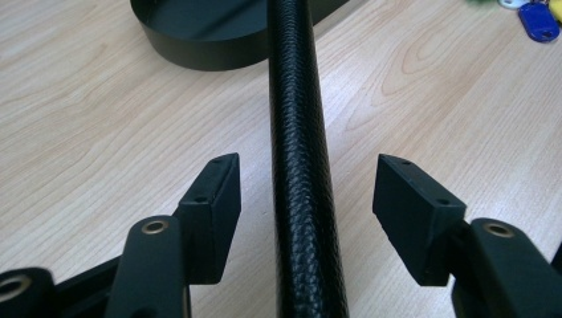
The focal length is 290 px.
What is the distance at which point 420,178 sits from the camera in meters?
0.084

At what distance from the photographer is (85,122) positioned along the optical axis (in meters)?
0.222

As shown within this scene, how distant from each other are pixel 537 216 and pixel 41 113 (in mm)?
359

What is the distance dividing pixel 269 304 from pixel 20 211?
0.575 feet

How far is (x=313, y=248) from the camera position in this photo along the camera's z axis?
8.0 cm

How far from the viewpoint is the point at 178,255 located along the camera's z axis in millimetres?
59

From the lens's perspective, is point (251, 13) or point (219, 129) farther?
point (251, 13)

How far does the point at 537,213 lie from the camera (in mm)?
174

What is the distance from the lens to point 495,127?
20.4 centimetres

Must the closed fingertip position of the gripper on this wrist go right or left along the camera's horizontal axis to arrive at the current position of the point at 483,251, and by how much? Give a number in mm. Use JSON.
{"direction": "right", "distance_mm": 32}

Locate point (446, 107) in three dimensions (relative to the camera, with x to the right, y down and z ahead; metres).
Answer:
(0.123, -0.039, 0.214)

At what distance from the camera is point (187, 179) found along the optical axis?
195mm

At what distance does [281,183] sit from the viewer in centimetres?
9.2

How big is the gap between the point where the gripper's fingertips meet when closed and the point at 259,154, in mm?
93

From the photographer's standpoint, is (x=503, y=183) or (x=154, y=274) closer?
(x=154, y=274)

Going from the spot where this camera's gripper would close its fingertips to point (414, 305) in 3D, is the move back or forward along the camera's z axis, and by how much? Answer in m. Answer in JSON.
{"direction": "forward", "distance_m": 0.040}

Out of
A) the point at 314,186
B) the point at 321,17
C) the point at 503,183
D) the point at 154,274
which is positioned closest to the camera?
the point at 154,274

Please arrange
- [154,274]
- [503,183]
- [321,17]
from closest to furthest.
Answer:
[154,274]
[503,183]
[321,17]

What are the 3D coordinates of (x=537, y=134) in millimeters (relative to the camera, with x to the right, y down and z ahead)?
(179, -17, 200)

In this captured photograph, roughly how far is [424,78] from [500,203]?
10.7cm

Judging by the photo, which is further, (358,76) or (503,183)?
(358,76)

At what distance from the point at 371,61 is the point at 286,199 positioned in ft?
0.635

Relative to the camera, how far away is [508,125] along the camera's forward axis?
0.672ft

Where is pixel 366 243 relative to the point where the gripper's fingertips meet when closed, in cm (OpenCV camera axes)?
(4.1, 4.2, 5.7)

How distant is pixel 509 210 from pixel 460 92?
0.095 meters

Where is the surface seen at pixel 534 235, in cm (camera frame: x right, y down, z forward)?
(14.9, 4.5, 16.8)
